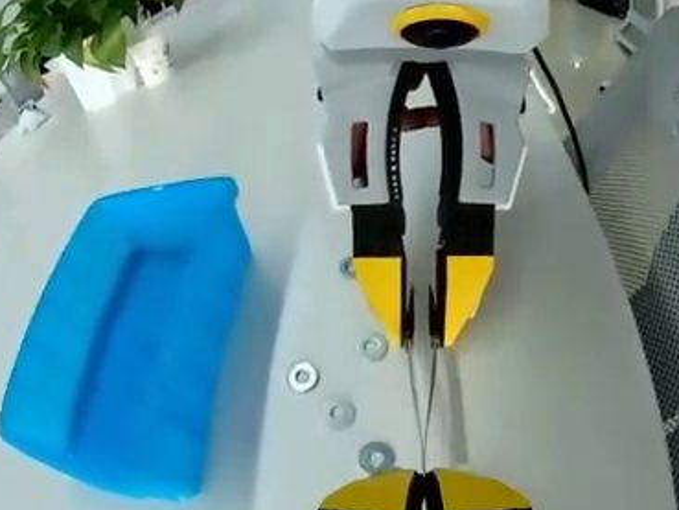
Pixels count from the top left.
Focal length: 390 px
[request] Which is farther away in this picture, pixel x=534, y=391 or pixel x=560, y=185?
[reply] pixel x=560, y=185
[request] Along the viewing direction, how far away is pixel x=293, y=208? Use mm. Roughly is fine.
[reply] 266 millimeters
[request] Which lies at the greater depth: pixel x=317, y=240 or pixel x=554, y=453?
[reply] pixel x=317, y=240
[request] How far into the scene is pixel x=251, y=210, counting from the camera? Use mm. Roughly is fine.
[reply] 272 millimeters
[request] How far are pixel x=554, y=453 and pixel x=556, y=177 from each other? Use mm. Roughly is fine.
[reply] 199 millimeters
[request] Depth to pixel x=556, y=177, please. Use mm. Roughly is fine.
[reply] 251 millimeters
